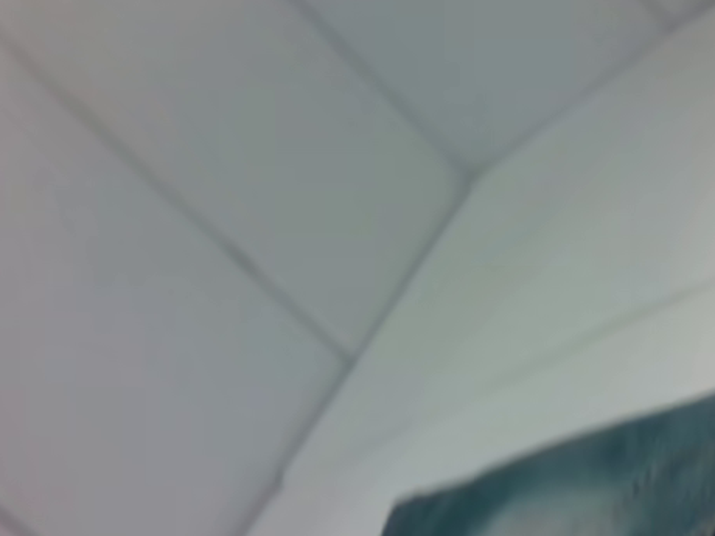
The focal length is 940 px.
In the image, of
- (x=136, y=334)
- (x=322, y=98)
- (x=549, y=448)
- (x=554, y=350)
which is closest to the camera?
(x=549, y=448)

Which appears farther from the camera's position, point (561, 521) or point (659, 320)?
point (659, 320)

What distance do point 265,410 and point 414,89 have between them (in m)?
0.509

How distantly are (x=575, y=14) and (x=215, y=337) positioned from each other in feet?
1.901

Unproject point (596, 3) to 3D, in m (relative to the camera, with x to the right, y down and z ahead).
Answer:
(0.283, -0.314, 1.115)

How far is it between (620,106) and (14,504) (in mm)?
759

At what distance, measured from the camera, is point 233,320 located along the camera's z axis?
1.109 m

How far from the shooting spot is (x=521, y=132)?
1.290 metres

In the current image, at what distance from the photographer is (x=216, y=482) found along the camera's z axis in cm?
104.1

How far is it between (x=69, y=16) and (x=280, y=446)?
556mm

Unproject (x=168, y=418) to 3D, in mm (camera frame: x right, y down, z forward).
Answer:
(-205, 164, 1034)

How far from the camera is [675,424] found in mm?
474

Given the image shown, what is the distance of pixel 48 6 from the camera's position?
109.9 centimetres

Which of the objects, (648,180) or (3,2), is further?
(3,2)

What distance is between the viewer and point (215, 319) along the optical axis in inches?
43.22

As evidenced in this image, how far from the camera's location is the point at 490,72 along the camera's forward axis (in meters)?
1.245

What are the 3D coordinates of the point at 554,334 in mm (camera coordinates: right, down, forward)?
(151, 51, 720)

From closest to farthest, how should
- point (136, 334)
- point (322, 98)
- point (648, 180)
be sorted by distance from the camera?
point (648, 180), point (136, 334), point (322, 98)

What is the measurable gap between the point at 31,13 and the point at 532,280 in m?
0.649

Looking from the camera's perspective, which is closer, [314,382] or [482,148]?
[314,382]

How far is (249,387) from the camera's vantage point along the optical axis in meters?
1.095

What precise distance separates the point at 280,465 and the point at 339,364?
0.492 ft

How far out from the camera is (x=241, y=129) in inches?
46.91
